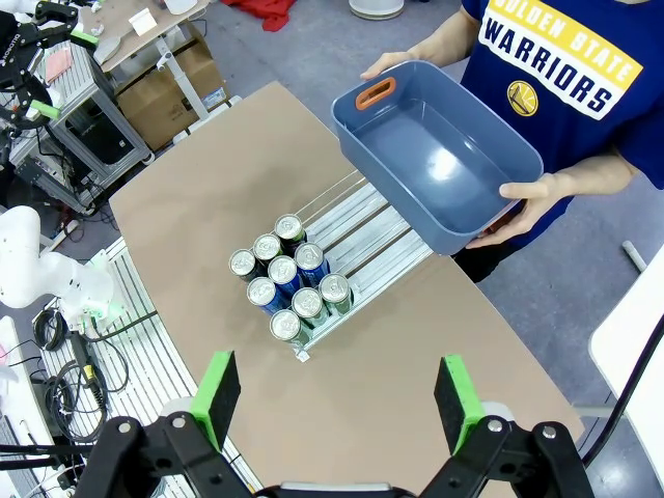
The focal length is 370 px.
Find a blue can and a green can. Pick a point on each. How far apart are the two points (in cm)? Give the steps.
Blue can: pixel (309, 258), depth ≈ 65.2 cm
Green can: pixel (335, 289), depth ≈ 62.9 cm
Gap in the image plane ≈ 6.9 cm
Depth gap = 65.2 - 62.9 = 2.3 cm
Total distance = sqrt(gap in the image plane^2 + depth gap^2) = sqrt(6.9^2 + 2.3^2) = 7.3 cm
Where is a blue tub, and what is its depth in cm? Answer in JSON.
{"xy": [425, 140], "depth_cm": 58.5}
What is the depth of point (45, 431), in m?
0.811
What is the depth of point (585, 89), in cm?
41.3
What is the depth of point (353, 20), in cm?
224.4
